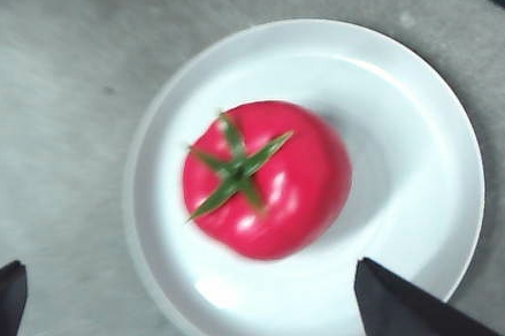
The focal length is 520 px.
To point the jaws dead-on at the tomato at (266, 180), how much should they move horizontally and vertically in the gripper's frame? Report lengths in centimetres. right by 3.3; down by 2.4
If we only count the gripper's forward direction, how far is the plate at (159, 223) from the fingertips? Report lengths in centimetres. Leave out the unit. 16.4
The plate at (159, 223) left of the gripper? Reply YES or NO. YES
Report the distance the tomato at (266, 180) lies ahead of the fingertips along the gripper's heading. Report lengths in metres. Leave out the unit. 0.108
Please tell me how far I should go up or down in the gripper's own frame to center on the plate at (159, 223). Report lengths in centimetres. down by 7.7
